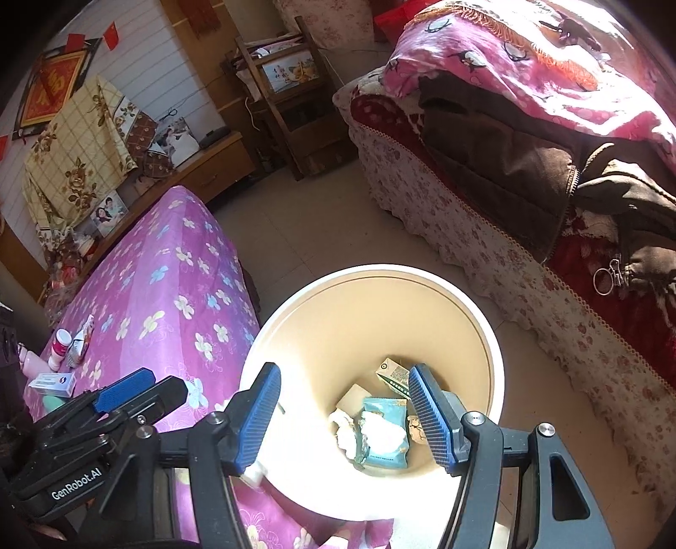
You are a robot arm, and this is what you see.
Question: How far is the spot at pixel (x=163, y=416) from me, looking through this camera? [m]
Answer: 0.108 meters

Question: What is the depth value of the spot at pixel (x=374, y=251)? [m]
Answer: 0.821 meters

Question: Camera distance of the spot at pixel (x=246, y=159)? [m]
Answer: 1.235 meters

Question: The spot at pixel (x=325, y=508) or the spot at pixel (x=353, y=498), which one's closer?
Answer: the spot at pixel (x=325, y=508)

Question: At what distance from the camera does the spot at pixel (x=510, y=289) appear? [m]
Answer: 0.452 meters

Question: From this vantage point, how far off is the spot at pixel (x=177, y=165)? [m]
Answer: 1.216 meters

Question: Could you work out the distance between the spot at pixel (x=246, y=159) and the spot at pixel (x=510, y=289)? [m]
Answer: 1.399 meters

